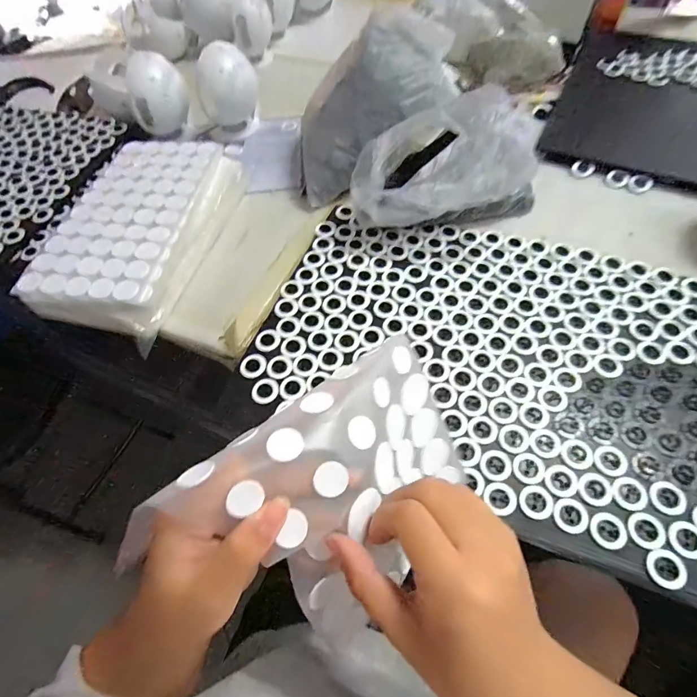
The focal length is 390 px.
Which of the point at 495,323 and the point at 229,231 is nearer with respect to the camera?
the point at 495,323

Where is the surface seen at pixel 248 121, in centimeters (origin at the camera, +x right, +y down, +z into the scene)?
(-18.1, -41.1, 71.3)

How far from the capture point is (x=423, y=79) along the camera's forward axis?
51.3 centimetres

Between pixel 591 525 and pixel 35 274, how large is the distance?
643 millimetres

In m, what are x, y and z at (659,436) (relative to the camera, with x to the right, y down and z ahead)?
(0.298, 0.084, 0.379)

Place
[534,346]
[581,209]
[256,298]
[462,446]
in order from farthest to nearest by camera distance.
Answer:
[581,209]
[256,298]
[534,346]
[462,446]

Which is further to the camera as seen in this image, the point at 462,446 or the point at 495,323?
the point at 495,323

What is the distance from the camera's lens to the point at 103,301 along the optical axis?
44.9 centimetres

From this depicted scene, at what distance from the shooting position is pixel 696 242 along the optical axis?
512 mm

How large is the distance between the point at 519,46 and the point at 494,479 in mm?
746

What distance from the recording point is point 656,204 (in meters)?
0.550

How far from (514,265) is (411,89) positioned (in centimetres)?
26.5

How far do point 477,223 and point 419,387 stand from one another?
359mm

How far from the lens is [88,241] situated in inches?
19.44

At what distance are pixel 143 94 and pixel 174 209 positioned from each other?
0.849 ft

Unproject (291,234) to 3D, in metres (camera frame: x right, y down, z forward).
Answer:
(-0.083, -0.165, 0.570)

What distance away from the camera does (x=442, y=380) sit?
16.68 inches

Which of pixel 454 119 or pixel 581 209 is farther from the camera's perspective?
pixel 581 209

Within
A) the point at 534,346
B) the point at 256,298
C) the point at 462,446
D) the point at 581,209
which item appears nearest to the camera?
the point at 462,446

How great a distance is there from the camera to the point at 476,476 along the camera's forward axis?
370 mm

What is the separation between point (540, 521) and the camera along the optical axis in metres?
0.348

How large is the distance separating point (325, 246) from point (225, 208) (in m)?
0.167

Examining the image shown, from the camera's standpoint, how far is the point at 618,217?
0.549 m
